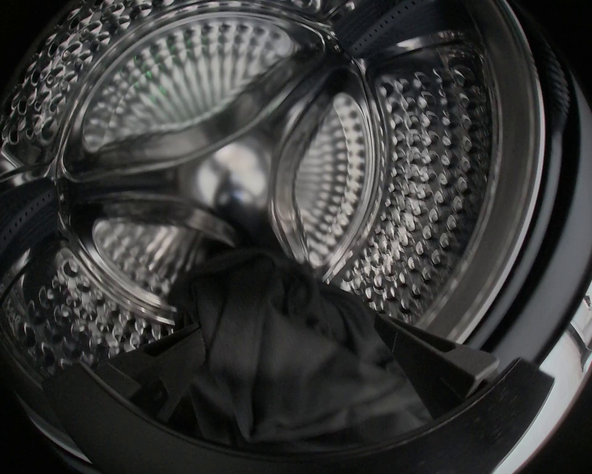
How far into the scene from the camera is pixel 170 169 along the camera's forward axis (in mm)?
125

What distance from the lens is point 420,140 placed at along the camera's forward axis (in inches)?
6.97

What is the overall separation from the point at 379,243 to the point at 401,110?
226 millimetres

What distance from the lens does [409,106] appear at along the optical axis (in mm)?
160

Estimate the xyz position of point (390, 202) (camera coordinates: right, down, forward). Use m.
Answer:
(0.173, -0.062, 0.262)

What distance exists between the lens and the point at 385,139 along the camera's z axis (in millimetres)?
228

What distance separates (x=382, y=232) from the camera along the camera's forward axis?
0.888 ft

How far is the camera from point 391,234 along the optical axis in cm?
25.6

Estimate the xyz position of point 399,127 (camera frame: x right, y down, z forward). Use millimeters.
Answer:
(167, -176, 198)

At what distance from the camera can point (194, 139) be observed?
0.398 feet

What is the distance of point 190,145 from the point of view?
12.2cm

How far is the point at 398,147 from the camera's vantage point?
21.8 cm

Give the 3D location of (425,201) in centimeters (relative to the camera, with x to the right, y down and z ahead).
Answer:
(20.0, -5.5, 20.1)
